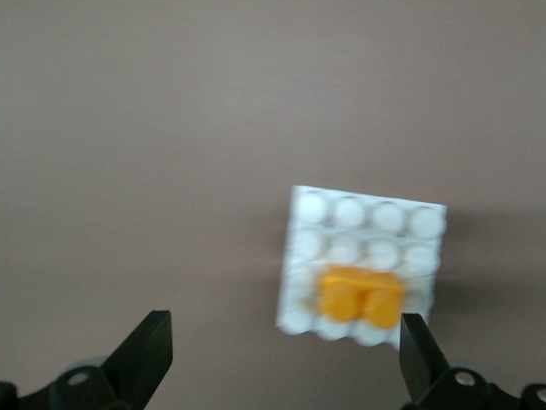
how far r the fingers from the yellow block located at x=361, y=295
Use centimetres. Looks like 14.6 cm.
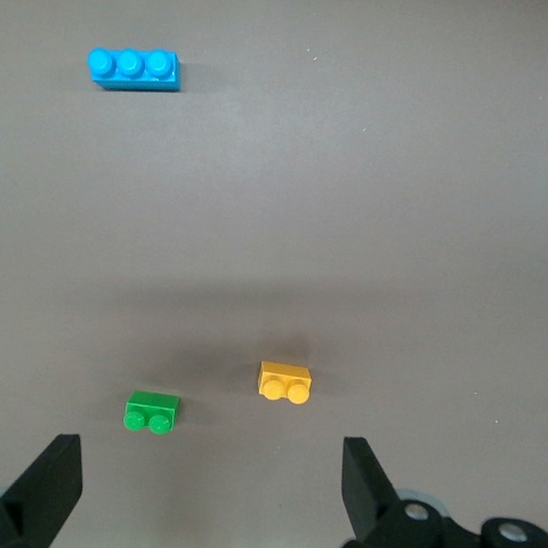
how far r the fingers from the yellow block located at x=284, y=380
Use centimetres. Looks like 40.3 cm.
